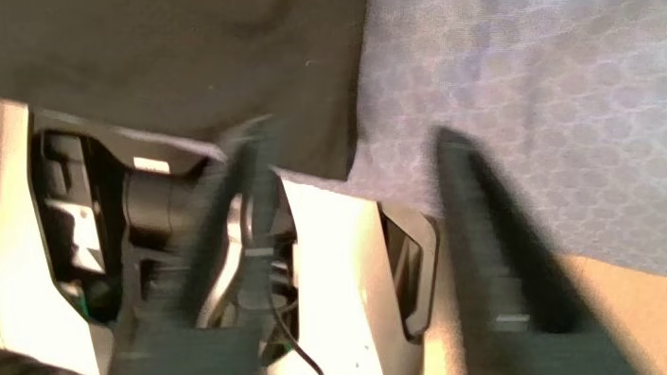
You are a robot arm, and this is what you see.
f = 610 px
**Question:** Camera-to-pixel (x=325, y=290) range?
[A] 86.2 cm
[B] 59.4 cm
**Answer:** B

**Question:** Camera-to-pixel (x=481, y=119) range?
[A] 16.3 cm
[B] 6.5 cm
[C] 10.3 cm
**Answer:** A

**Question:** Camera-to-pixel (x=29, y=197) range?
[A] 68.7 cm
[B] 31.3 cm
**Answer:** A

